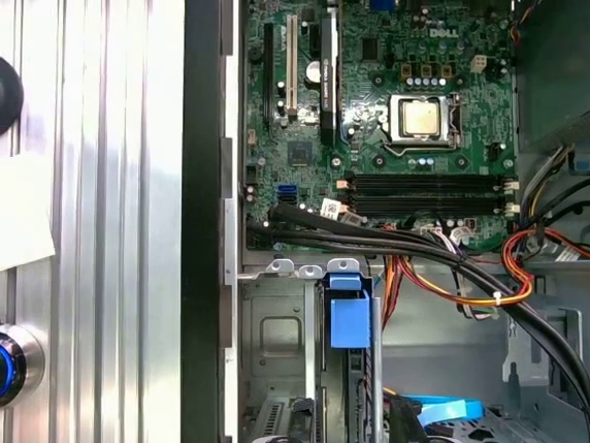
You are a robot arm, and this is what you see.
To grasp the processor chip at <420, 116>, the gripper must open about 3.4 centimeters.
